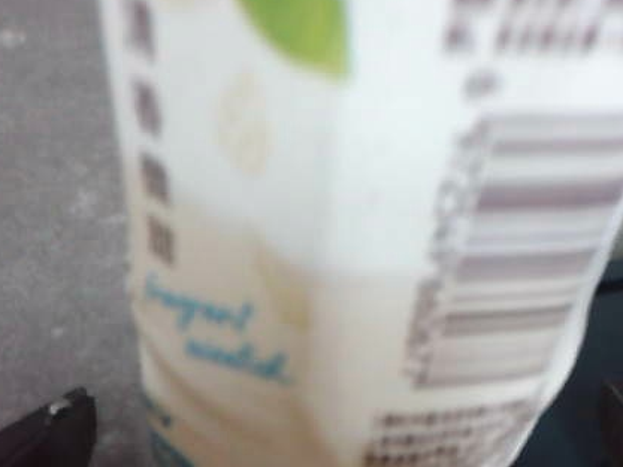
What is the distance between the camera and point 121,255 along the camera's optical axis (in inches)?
9.78

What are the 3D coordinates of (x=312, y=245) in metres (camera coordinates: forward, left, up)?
(0.060, 0.000, -0.001)

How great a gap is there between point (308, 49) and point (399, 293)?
0.079 ft

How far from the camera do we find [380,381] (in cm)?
7.0

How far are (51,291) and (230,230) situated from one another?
0.616 feet

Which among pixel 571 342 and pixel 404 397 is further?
pixel 571 342

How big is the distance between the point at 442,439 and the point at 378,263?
30 millimetres

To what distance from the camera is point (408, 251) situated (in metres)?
0.06

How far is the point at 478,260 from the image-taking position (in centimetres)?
6.1

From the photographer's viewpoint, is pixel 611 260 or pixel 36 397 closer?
pixel 36 397

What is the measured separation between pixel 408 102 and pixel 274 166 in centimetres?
1.3

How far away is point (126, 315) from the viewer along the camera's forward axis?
0.23 m

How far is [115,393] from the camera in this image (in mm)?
204

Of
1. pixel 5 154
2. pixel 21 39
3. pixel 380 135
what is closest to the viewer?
pixel 380 135

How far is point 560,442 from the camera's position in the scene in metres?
0.20

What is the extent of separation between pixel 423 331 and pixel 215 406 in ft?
0.10

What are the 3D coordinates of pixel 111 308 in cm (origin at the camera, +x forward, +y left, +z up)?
(22.9, 6.6, -2.5)

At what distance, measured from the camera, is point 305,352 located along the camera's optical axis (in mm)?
69

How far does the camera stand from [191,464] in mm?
97

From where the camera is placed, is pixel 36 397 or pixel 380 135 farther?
pixel 36 397

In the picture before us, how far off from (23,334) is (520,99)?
202 mm

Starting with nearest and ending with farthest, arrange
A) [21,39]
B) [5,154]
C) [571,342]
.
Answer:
[571,342] → [5,154] → [21,39]

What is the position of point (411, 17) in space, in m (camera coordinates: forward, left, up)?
(0.046, -0.007, 0.015)
